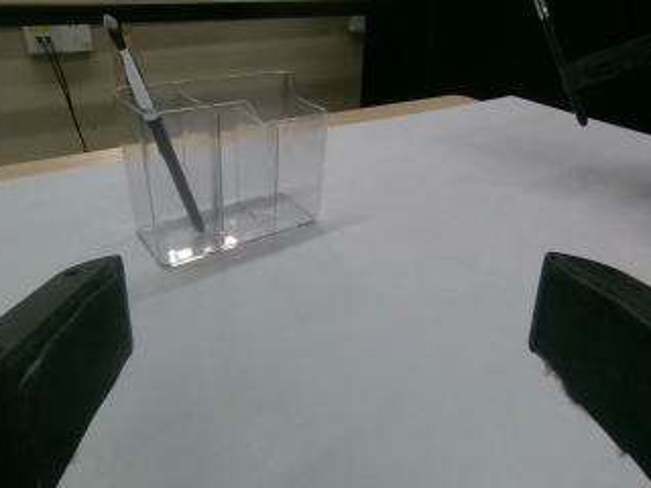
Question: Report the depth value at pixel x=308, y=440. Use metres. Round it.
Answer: approximately 0.19 m

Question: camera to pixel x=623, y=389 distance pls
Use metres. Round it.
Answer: approximately 0.07 m

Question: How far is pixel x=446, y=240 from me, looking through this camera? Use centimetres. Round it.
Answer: approximately 34 cm

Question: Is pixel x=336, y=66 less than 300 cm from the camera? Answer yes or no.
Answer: yes

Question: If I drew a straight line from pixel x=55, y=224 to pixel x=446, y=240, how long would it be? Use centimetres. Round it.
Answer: approximately 29 cm

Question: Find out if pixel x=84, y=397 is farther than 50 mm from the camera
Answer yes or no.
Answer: yes

